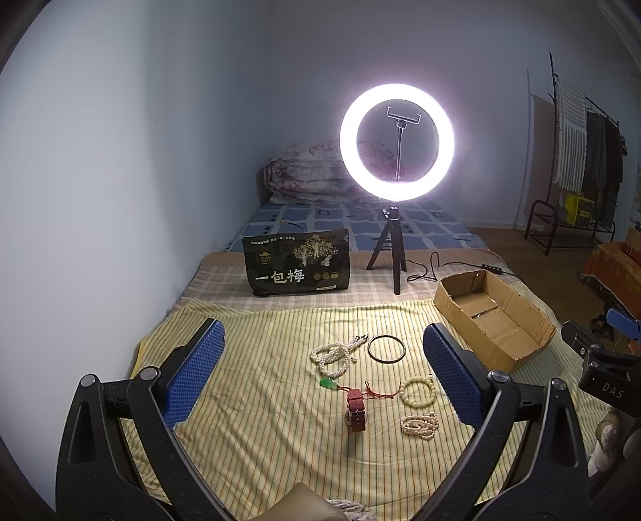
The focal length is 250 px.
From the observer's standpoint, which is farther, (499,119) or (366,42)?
(499,119)

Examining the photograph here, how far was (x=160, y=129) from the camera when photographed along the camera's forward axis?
0.441 m

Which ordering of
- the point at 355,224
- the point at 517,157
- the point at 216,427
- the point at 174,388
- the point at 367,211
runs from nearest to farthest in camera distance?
1. the point at 174,388
2. the point at 216,427
3. the point at 355,224
4. the point at 367,211
5. the point at 517,157

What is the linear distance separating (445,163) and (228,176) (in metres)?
0.762

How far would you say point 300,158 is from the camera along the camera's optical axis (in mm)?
1212

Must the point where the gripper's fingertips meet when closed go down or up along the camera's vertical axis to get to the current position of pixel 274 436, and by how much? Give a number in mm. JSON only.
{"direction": "down", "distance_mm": 221}

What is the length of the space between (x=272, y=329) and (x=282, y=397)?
0.160 meters

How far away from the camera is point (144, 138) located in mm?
395

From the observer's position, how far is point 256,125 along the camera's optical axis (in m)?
1.178

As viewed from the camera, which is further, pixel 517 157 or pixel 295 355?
pixel 517 157

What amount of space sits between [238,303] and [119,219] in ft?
1.071

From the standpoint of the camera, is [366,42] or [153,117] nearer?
[153,117]

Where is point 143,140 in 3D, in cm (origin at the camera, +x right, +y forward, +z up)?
(-38.5, 39.1, 24.4)

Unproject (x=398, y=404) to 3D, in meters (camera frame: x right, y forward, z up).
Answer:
(0.117, 0.311, -0.229)

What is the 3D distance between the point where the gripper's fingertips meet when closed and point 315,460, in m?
0.259

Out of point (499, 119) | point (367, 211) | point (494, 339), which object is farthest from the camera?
point (499, 119)

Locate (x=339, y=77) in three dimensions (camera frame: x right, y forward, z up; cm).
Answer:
(13.0, 141.3, 122.4)

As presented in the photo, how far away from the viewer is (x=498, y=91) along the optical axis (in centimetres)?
130.6

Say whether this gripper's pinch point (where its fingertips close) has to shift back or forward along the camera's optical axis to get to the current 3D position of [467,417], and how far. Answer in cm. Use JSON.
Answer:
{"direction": "back", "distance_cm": 7.1}

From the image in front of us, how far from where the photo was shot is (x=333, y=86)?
4.745ft

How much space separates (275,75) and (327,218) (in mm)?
1216

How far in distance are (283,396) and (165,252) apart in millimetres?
425

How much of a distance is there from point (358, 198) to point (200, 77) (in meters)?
0.983

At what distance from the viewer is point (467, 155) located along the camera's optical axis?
5.304 ft

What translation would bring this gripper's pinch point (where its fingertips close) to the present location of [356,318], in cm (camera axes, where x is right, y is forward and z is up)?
(7.3, 36.1, -9.9)

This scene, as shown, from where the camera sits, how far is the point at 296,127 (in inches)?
62.76

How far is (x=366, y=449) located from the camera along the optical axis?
0.816 feet
